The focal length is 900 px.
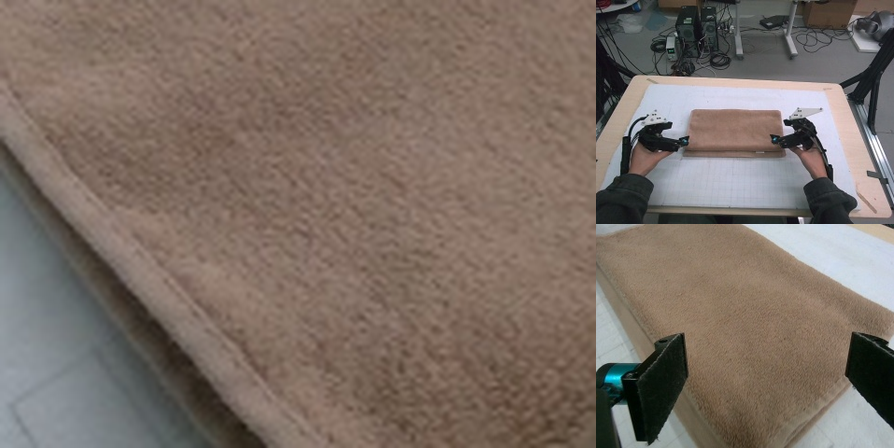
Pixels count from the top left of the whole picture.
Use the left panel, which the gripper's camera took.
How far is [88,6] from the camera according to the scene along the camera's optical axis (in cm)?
19.1

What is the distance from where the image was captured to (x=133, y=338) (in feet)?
0.53

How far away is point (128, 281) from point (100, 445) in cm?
3.3

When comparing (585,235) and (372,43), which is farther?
(372,43)

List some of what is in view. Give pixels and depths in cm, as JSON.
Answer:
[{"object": "towel", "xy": [486, 71], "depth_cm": 20.1}]

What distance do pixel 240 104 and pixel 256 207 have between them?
25mm

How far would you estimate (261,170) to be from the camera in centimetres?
17.7

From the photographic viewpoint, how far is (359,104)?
0.624 ft

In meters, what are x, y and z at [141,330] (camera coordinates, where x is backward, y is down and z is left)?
(-0.161, 0.019, 0.029)

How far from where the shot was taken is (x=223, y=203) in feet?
0.56

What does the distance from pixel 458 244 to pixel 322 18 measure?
0.06 metres

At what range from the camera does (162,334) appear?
16.0cm

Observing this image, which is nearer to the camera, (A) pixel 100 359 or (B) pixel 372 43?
(A) pixel 100 359

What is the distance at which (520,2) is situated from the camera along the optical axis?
8.51 inches

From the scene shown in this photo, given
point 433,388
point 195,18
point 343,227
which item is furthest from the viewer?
point 195,18

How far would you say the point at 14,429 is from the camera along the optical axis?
0.538 ft

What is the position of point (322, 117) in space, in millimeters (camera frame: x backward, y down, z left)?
(-187, -22, -5)

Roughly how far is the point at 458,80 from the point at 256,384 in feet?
0.29
